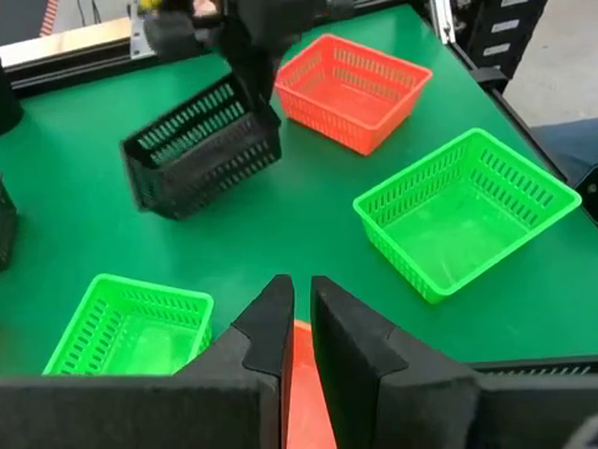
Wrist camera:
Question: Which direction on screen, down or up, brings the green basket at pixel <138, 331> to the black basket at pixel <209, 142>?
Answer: up

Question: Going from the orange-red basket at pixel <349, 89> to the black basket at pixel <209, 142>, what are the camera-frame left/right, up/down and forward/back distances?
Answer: left: 17.1 cm, down: 9.4 cm, back: 10.7 cm

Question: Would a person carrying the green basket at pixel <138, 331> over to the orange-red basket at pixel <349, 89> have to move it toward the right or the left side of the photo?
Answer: right

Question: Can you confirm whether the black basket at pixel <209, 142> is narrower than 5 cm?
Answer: nope

